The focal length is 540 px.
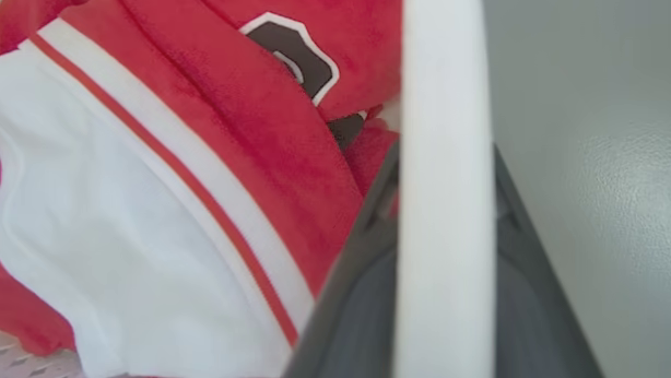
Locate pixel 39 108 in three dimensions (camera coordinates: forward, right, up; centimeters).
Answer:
(17.3, -8.8, 2.5)

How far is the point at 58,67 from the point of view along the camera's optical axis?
0.169m

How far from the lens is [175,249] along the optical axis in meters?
0.158

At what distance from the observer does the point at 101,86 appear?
0.540 feet

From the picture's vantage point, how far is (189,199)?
0.154 meters

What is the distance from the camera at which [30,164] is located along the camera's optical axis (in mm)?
179

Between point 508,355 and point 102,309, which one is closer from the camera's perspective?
point 508,355

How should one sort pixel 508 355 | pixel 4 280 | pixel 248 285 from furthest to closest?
pixel 4 280 > pixel 248 285 > pixel 508 355

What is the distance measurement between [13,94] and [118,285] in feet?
0.221

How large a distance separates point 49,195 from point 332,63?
0.094 metres

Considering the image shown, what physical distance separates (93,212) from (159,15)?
0.061 meters

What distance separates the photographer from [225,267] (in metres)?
0.155

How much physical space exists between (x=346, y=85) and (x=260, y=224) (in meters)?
0.049

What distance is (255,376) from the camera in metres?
0.159

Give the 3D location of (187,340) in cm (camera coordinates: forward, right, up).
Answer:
(16.2, -3.9, -4.1)

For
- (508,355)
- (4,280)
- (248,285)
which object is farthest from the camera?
(4,280)

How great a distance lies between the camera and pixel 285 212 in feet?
0.507

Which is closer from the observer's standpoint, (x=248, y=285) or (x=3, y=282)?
(x=248, y=285)

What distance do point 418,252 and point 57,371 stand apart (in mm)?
206

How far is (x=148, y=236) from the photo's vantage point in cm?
16.0

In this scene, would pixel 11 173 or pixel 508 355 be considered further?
pixel 11 173

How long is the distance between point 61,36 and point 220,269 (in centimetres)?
8.8

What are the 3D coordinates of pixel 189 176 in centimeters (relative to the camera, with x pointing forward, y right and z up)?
(15.5, -3.9, 0.4)
